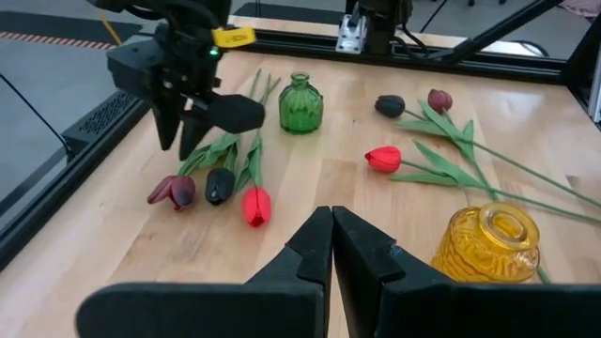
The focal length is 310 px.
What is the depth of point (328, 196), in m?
0.39
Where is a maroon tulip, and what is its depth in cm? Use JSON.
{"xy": [176, 188], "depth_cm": 35.5}
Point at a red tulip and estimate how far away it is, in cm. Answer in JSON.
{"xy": [382, 158], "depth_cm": 39.8}
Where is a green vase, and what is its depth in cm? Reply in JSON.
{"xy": [301, 99], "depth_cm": 43.8}
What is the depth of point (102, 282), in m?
0.31
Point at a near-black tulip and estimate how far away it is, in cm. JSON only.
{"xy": [220, 177], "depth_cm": 36.8}
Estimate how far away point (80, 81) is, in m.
2.19
